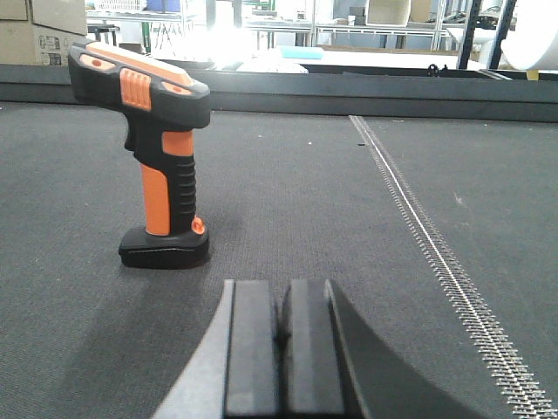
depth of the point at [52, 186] 540 mm from the camera.
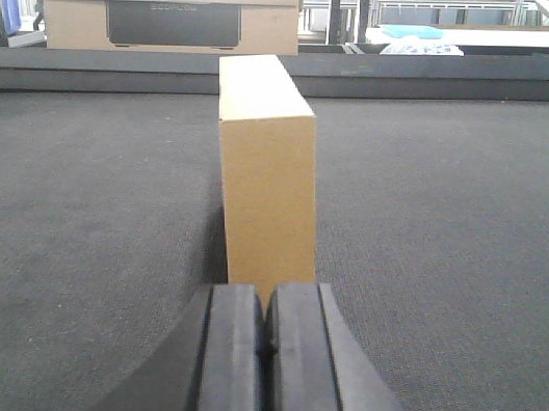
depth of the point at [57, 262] 418 mm from the camera.
